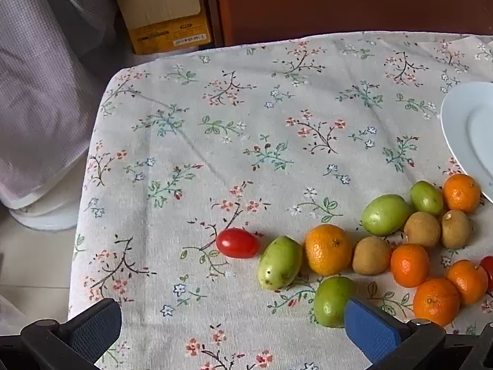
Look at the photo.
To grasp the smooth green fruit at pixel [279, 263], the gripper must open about 2.6 cm.
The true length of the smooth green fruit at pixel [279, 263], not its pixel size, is 3.6 cm.
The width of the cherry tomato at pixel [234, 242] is 2.0 cm.
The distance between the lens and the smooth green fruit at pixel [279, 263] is 22.4 cm.
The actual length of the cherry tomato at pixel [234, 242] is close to 2.9 cm.
